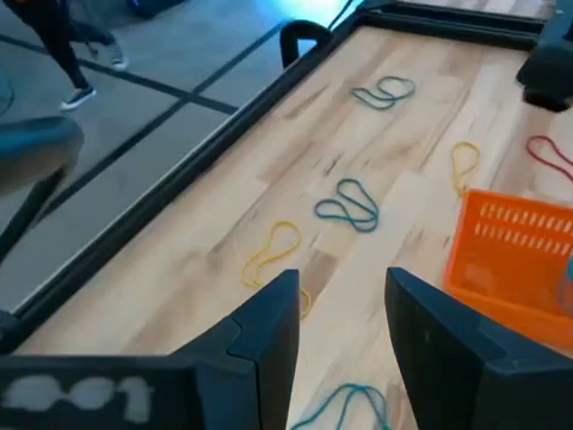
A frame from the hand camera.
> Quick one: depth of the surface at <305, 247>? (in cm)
approximately 40.7 cm
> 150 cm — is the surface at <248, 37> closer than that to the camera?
no
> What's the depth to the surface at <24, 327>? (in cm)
approximately 38.5 cm
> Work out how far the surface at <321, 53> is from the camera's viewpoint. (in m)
approximately 0.650 m
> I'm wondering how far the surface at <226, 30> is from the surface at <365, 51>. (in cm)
approximately 259.8 cm
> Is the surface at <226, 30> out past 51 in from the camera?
yes
